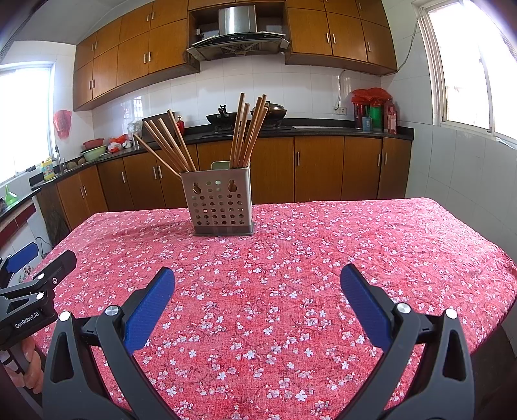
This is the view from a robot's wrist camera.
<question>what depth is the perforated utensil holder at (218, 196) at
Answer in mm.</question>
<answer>372 mm</answer>
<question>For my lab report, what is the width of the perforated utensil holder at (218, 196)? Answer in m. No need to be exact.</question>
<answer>0.13 m</answer>
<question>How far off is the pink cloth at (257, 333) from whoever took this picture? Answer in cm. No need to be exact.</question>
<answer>20 cm</answer>
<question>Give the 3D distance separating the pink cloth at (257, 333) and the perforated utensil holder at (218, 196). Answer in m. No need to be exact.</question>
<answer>0.25 m</answer>
